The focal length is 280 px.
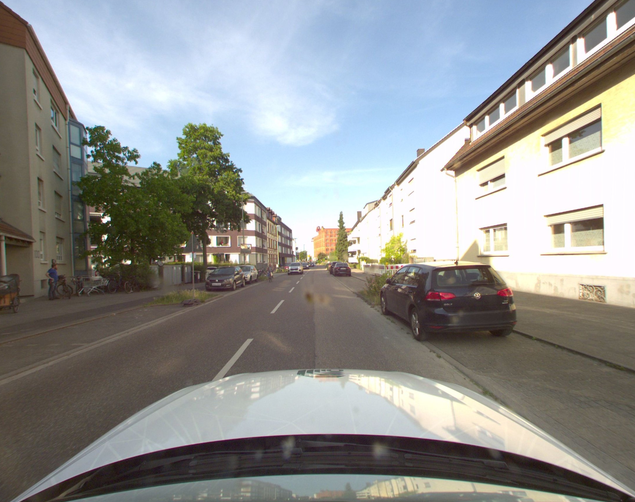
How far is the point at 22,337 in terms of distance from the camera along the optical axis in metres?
6.22

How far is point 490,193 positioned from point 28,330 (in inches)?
647

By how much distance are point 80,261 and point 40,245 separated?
266 inches

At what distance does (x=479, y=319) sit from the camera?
186 inches

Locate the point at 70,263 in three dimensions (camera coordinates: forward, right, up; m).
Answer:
(20.07, -17.56, -0.90)

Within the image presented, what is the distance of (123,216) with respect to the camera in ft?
59.8

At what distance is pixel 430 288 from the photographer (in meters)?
5.03

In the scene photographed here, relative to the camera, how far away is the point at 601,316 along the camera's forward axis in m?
6.15

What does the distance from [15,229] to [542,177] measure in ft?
73.0

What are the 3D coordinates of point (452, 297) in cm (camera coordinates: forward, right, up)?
(446, 212, -73)

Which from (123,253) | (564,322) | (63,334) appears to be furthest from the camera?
(123,253)

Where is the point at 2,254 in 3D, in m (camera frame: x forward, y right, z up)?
(10.64, -11.87, -0.14)

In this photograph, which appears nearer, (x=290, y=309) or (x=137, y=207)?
(x=290, y=309)

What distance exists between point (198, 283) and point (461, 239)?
65.0 ft

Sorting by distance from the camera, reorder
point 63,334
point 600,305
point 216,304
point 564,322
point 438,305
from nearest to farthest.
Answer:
point 438,305 → point 564,322 → point 63,334 → point 600,305 → point 216,304

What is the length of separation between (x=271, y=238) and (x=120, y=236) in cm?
4615

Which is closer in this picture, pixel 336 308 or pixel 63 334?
pixel 63 334

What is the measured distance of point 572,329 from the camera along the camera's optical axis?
5.31 metres

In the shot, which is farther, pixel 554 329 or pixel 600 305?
pixel 600 305

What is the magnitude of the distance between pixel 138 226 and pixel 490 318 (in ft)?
75.2

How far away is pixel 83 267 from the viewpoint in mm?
21219

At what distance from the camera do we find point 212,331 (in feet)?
21.2

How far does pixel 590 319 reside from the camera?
595cm
